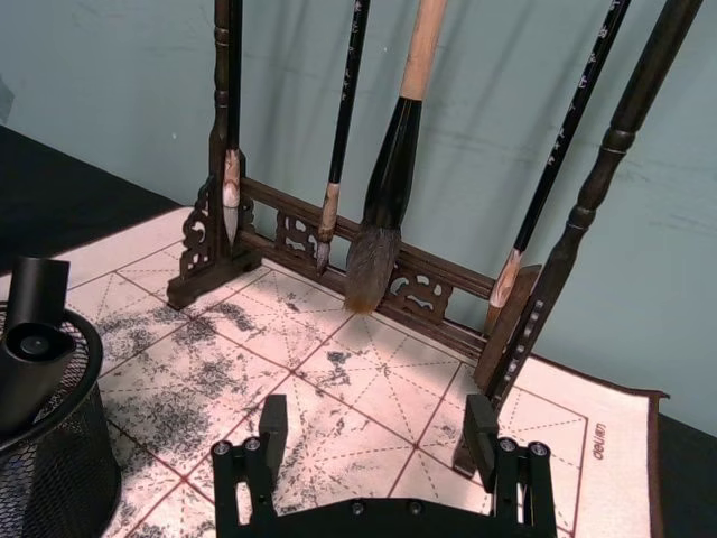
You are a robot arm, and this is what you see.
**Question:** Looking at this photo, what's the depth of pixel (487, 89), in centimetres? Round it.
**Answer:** about 32cm

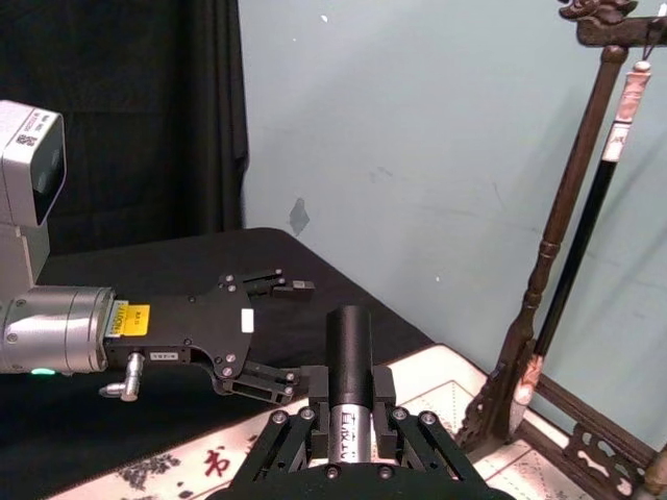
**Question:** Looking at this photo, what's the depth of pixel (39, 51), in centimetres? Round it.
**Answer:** about 68cm

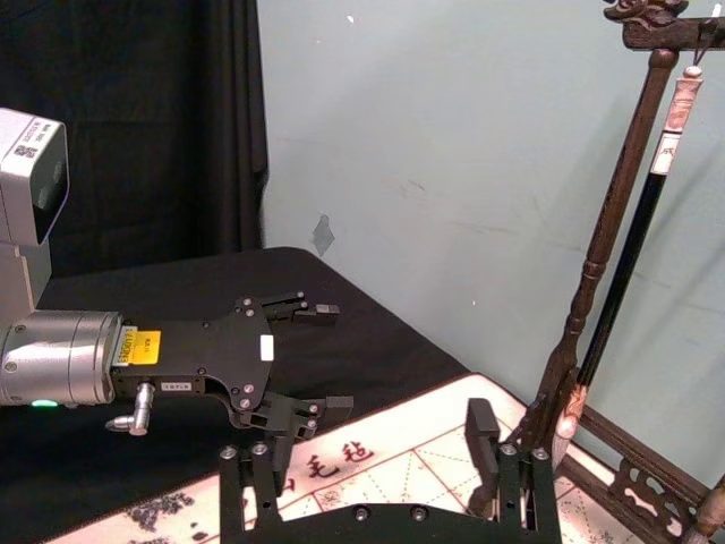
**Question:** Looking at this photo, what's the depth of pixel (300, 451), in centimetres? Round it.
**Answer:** about 39cm

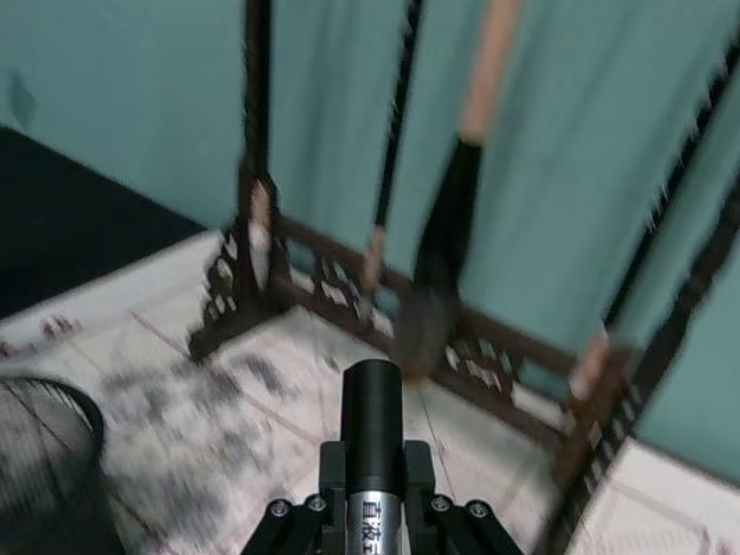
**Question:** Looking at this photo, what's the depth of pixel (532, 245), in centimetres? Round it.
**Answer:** about 37cm

